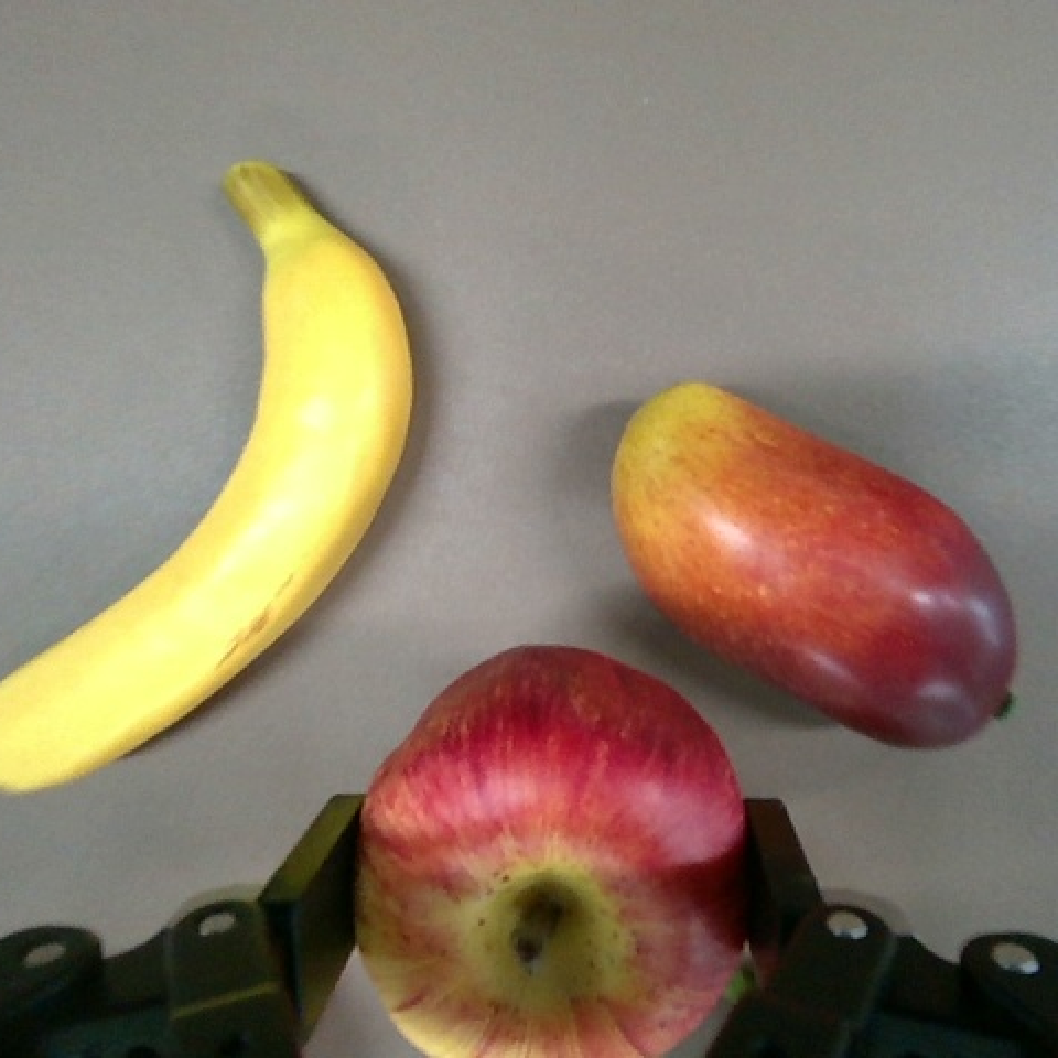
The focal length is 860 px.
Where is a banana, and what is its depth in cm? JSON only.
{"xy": [296, 505], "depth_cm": 21.9}
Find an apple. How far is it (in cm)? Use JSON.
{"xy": [549, 849], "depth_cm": 13.2}
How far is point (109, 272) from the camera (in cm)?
24.7
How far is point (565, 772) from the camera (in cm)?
13.4
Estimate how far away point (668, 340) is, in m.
0.25
